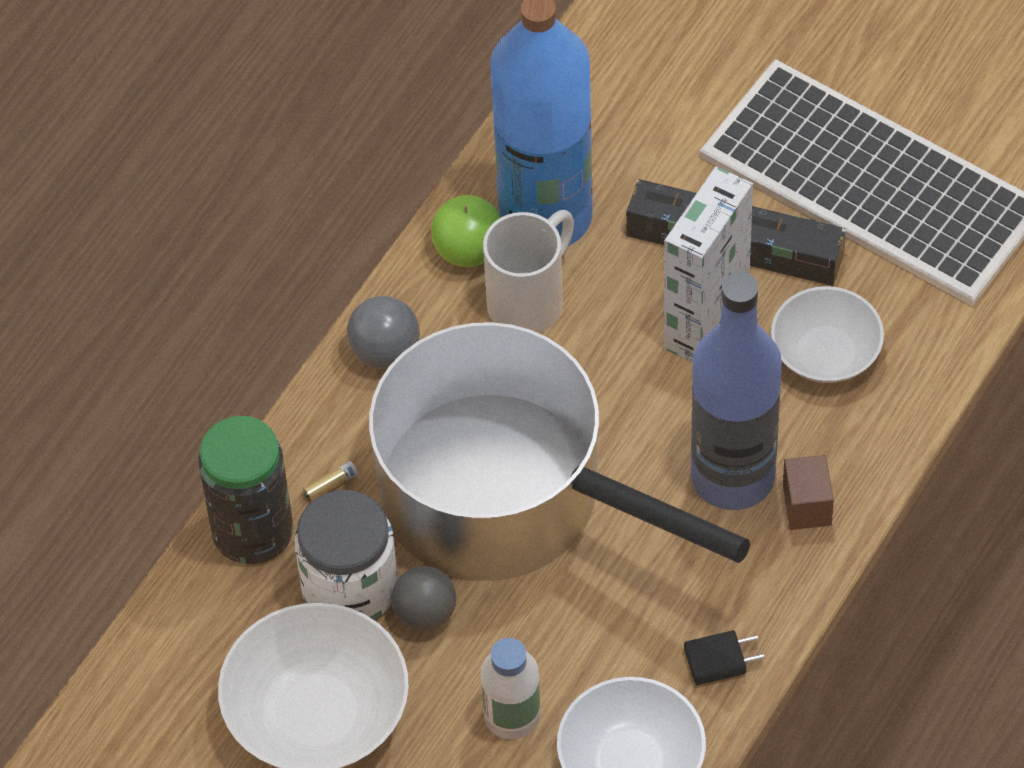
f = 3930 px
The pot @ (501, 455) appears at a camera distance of 353 cm.
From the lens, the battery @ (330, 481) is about 351 cm away.
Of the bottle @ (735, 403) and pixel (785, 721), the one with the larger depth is pixel (785, 721).
